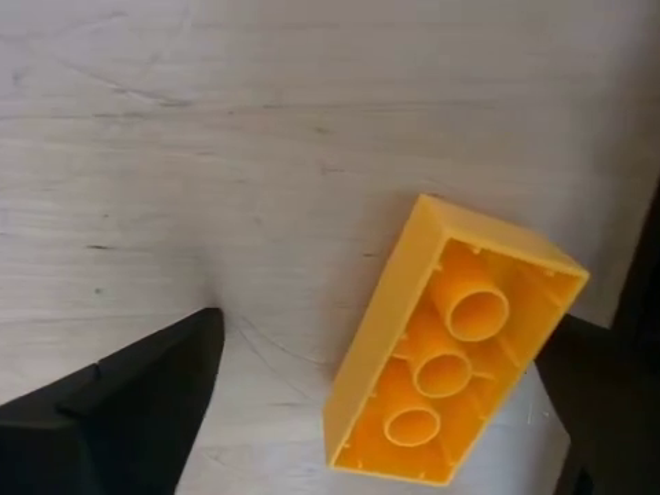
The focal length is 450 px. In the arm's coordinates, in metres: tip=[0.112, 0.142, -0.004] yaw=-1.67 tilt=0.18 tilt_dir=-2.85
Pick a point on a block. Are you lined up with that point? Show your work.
Block: at (480, 286)
Where the gripper would land: (373, 326)
Error right in the image ≈ 0.016 m
Error up in the image ≈ 0.025 m
Image right, in the arm's axes = (cos(yaw), sin(yaw)) = (cos(-1.67), sin(-1.67)) = (-0.099, -0.995)
Image up, in the arm's axes = (-sin(yaw), cos(yaw)) = (0.995, -0.099)
Move = error right × image right + error up × image up = 0.016 × (-0.099, -0.995) + 0.025 × (0.995, -0.099) = (0.023, -0.018) m
New position = tip + move = (0.112, 0.142) + (0.023, -0.018) = (0.135, 0.124) m
Distance to move = √(0.023² + (-0.018)²) = 0.029 m
Lined up (within 0.02 m)? 0.029 ≥ 0.02, so no
